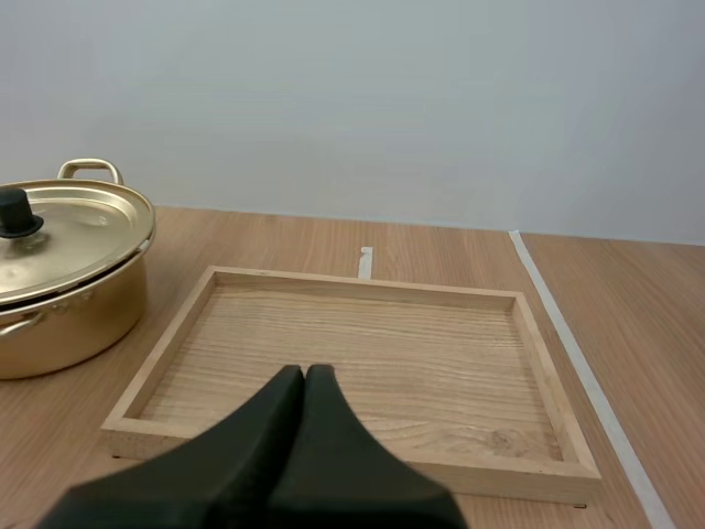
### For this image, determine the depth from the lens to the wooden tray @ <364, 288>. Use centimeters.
Roughly 34.5 centimeters.

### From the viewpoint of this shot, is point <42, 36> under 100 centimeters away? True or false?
True.

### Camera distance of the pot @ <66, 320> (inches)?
Roughly 10.2 inches.

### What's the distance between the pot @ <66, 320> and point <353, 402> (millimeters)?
Roughly 183 millimeters.

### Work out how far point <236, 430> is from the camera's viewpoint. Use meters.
Roughly 0.075 meters.

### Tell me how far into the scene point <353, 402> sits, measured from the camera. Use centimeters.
Roughly 26.3 centimeters.

